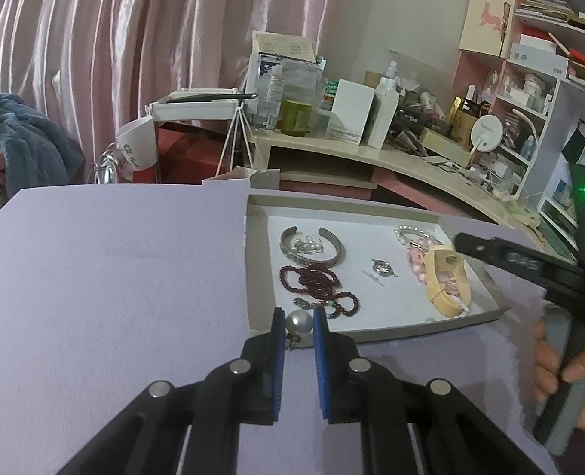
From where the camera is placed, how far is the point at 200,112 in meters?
0.52

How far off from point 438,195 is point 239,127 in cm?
59.9

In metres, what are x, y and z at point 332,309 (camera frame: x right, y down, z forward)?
(0.036, 0.064, 0.225)

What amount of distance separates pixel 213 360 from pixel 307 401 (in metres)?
0.07

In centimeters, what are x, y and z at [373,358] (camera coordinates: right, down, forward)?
(6.6, 9.9, 19.2)

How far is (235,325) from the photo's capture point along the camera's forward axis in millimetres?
199

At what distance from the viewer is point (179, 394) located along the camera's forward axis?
65 millimetres

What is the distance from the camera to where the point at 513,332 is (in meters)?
0.23

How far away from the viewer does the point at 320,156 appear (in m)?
0.79

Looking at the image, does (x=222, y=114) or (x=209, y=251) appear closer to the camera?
(x=209, y=251)

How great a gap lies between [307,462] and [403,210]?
0.34 metres

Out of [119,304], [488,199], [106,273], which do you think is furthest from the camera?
[488,199]

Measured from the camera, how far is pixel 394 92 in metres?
0.68

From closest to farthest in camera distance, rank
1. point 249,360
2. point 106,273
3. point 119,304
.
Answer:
point 249,360
point 119,304
point 106,273

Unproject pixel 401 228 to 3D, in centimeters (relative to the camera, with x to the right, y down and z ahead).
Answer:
(15.5, -1.4, 35.5)

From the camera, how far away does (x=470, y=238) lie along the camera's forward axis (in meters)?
0.19

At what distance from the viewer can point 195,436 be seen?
4.6 centimetres

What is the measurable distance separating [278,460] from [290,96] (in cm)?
74.6

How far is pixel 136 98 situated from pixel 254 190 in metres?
0.76

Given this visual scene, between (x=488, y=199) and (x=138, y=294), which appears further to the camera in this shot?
(x=488, y=199)

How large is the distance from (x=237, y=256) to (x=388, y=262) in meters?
0.17

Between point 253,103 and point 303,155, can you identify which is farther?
point 303,155

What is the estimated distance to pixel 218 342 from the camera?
0.603 ft
